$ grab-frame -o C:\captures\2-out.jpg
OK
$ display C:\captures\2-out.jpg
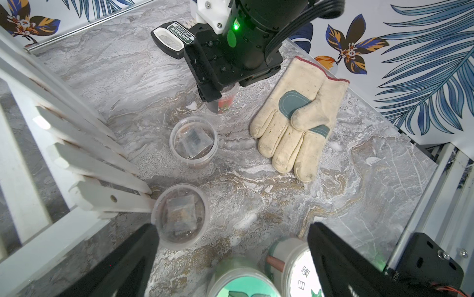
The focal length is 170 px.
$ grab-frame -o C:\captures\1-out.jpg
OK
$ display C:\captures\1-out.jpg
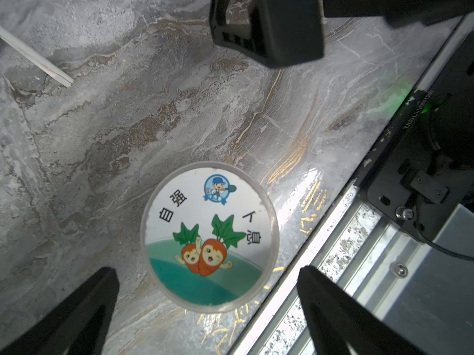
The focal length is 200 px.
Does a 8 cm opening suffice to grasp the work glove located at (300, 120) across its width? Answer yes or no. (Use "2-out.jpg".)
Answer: no
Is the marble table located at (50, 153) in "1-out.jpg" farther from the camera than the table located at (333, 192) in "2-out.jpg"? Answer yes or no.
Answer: no
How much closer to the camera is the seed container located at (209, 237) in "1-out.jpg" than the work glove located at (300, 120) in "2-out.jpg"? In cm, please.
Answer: 19.4 cm
